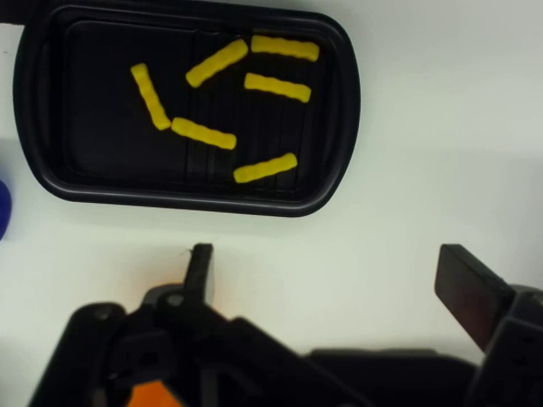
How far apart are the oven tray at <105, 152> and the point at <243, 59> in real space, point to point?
137 millimeters
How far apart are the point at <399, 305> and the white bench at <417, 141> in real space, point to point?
151 millimeters
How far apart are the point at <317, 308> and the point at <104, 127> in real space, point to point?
245 millimeters
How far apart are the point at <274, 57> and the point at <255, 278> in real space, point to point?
189 millimeters
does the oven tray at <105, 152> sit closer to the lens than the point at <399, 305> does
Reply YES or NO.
YES
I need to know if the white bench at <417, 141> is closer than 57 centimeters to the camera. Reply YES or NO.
YES
